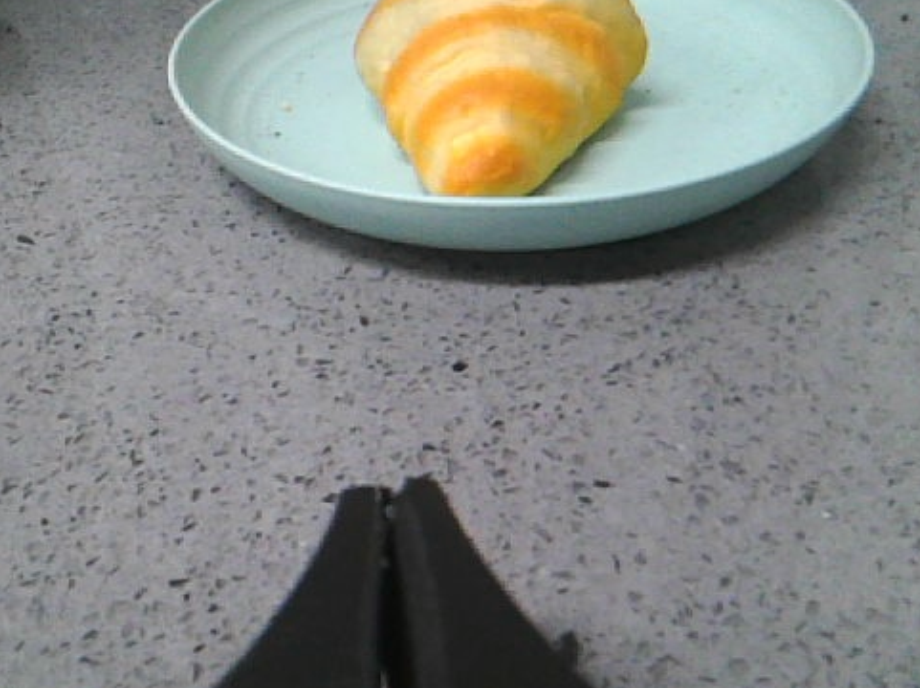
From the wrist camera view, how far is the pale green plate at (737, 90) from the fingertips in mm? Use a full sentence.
Measured at the fingertips, my distance to the pale green plate at (737, 90) is 219mm.
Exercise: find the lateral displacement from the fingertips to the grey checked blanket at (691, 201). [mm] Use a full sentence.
There isn't a grey checked blanket in this view.
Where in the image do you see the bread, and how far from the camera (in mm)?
(505, 52), 243mm
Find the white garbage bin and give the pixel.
This image doesn't seem to have a white garbage bin in it.
